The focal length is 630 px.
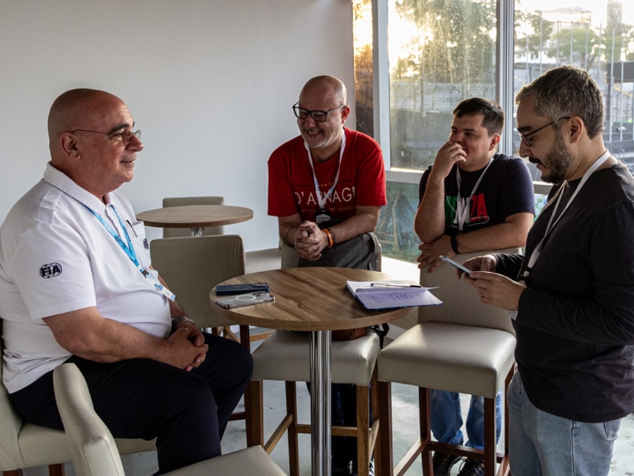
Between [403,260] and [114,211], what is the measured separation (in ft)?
9.50

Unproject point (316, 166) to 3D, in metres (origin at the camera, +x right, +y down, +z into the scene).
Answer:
(0.00, -0.34, 2.99)

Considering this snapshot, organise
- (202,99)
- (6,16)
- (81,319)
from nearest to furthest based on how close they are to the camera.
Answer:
1. (81,319)
2. (6,16)
3. (202,99)

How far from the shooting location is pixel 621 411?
1.58 meters

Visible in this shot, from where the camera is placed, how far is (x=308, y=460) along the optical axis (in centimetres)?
295

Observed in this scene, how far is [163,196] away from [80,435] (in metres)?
3.61

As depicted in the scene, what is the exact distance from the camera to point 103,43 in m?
4.21

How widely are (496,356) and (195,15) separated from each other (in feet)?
11.2

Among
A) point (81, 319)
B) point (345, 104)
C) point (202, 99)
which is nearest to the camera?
point (81, 319)

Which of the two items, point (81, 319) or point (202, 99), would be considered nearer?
point (81, 319)

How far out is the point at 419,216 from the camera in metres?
2.74

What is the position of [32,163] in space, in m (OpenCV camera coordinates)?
(-1.81, -0.48, 4.00)

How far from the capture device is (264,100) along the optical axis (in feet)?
16.1

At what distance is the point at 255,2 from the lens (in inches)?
188

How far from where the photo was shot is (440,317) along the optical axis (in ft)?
8.92

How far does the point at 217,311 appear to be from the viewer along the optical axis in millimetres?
2107

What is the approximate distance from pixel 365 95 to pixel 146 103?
1.78 metres

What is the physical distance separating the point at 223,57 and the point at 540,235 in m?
3.51

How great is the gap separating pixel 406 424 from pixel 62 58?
3096 mm

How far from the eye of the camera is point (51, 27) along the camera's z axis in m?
4.00

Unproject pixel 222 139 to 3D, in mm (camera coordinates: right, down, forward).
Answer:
(-714, -747, 4770)

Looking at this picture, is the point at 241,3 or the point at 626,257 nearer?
the point at 626,257

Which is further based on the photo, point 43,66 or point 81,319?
point 43,66
